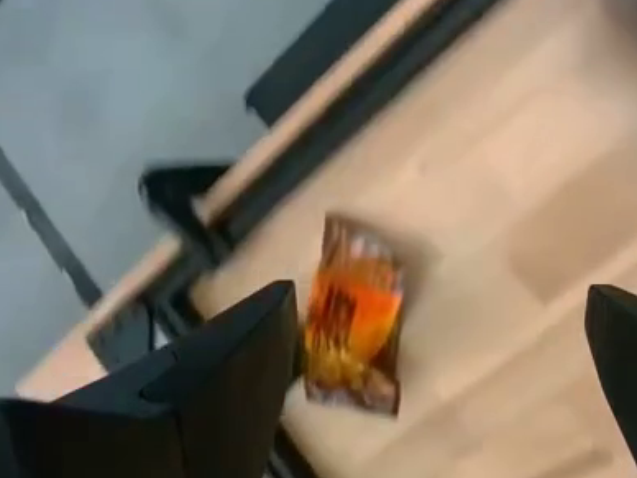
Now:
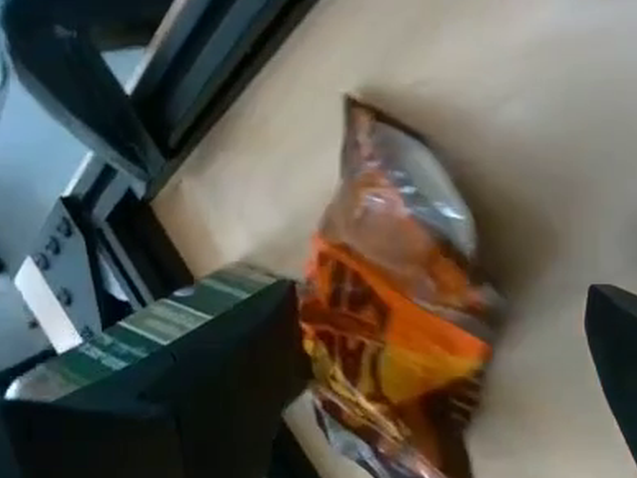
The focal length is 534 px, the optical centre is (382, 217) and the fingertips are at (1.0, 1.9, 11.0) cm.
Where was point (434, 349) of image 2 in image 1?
[377, 318]
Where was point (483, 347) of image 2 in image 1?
[399, 302]
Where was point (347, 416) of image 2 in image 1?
[328, 381]
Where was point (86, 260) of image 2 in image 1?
[146, 329]
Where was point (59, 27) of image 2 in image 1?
[171, 186]
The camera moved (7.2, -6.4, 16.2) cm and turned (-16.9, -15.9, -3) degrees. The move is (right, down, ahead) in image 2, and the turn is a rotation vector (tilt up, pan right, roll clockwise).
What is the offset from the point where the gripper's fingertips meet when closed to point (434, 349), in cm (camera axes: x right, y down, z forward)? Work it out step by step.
Same point in image 1: (377, 318)
Lens distortion: small
With the camera's turn undone = (377, 318) rotated by (16.9, 15.9, 3) degrees = (528, 162)
Shift in y = 162 - 349 = -187 px
Pixels from centre = 162 - 217 = -55 px
Depth = (focal length * move down - pixels from centre * move ahead) / shift = (534 * (-6.4) - (-55) * 16.2) / (-187) = (-3417.6 - (-891)) / (-187) = -2526.6 / (-187) = 13.5 cm
Right of the camera = (x - centre x) * depth / focal length = (434 - 382) * 13.5 / 534 = 1.3 cm
Down from the camera = (y - centre y) * depth / focal length = (349 - 217) * 13.5 / 534 = 3.3 cm
Offset = (right, down, depth) - fingertips = (1.3, 3.3, 13.5) - (1.0, 1.9, 11.0) = (0.3, 1.4, 2.5) cm
Would the fingertips close on that exact spot? no
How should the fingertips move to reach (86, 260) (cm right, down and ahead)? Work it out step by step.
Same point in image 1: (146, 329)
Lens distortion: small
With the camera's turn undone = (146, 329) rotated by (16.9, 15.9, 3) degrees = (309, 159)
Shift in x = 309 - 86 = 223 px
Pixels from centre = 309 - 382 = -73 px
Depth = (focal length * move right - pixels from centre * move ahead) / shift = (534 * 7.2 - (-73) * 16.2) / 223 = (3844.8 - (-1182.6)) / 223 = 5027.4 / 223 = 22.5 cm
Right of the camera = (x - centre x) * depth / focal length = (86 - 382) * 22.5 / 534 = -12.5 cm
Down from the camera = (y - centre y) * depth / focal length = (260 - 217) * 22.5 / 534 = 1.8 cm
Offset = (right, down, depth) - fingertips = (-12.5, 1.8, 22.5) - (1.0, 1.9, 11.0) = (-13.5, -0.1, 11.5) cm
Would the fingertips close on that exact spot? no
